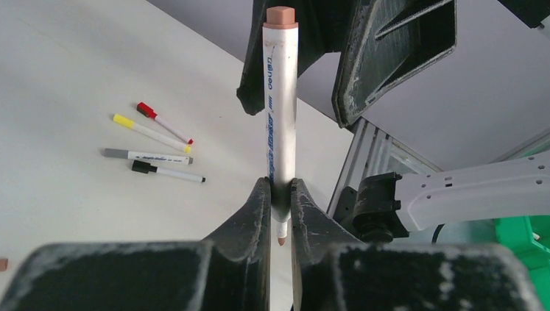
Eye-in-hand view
The camera sees the spot at 84,299 at a depth of 0.03 m.
The spot at 102,7 has a depth from the camera of 0.61 m.
From the viewpoint of this photo, the spot at 43,95 is 0.47 m away.
In this image, the depth of the spot at 113,126 is roughly 0.49 m.
